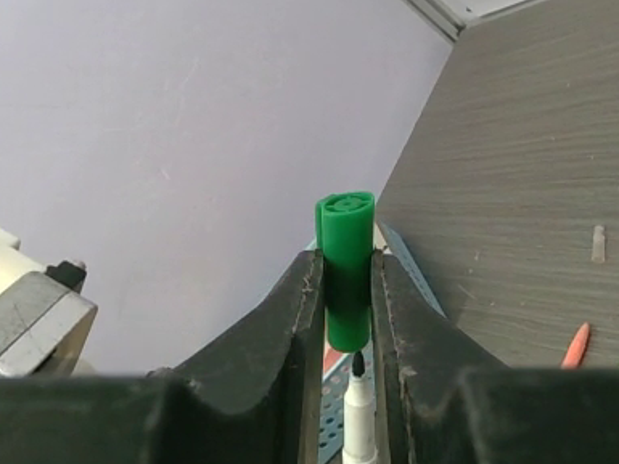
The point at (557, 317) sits 51.8 cm from the camera.
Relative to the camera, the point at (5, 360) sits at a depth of 17.2 cm.
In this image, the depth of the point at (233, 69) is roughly 83.3 cm.
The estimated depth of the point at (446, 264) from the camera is 67.6 cm.
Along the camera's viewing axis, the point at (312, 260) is 13.7 cm out.
